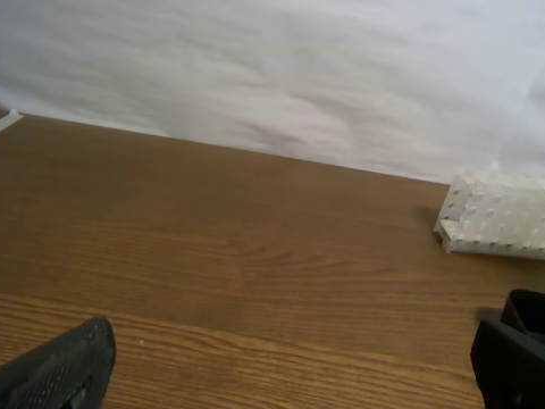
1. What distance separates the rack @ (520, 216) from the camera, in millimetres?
427 mm
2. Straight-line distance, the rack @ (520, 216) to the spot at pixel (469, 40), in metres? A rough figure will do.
0.26 m
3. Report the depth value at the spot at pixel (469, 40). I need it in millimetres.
512 mm
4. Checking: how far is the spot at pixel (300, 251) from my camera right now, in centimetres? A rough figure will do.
42 cm
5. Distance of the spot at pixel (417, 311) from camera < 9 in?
no
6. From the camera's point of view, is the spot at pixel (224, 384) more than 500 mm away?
no
